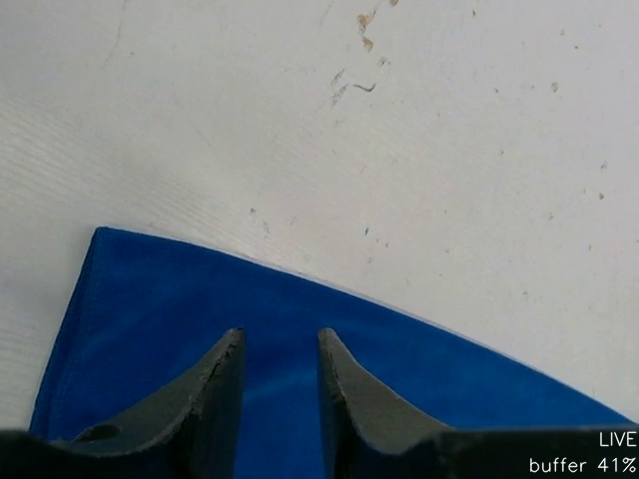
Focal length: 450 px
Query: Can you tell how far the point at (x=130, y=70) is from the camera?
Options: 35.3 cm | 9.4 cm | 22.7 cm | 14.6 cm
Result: 22.7 cm
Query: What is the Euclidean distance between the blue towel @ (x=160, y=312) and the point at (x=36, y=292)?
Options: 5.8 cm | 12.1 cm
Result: 5.8 cm
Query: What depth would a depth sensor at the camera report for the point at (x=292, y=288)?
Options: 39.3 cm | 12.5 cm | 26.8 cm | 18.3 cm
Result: 26.8 cm
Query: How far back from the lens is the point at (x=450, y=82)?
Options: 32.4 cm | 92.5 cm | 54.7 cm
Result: 32.4 cm
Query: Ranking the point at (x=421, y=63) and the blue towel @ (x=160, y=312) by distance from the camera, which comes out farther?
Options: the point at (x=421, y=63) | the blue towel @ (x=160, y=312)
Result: the point at (x=421, y=63)
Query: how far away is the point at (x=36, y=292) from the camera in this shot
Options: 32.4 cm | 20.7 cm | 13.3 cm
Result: 20.7 cm
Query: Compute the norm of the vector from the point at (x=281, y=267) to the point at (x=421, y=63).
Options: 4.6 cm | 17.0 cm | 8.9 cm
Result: 17.0 cm
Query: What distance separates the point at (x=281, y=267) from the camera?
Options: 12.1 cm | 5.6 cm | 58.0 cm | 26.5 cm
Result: 26.5 cm
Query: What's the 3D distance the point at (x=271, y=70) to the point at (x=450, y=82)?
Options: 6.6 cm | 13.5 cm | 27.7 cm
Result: 13.5 cm
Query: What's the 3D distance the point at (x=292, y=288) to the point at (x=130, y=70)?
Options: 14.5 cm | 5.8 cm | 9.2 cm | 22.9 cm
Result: 14.5 cm
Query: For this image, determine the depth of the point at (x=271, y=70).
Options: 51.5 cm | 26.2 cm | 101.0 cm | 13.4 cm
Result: 26.2 cm
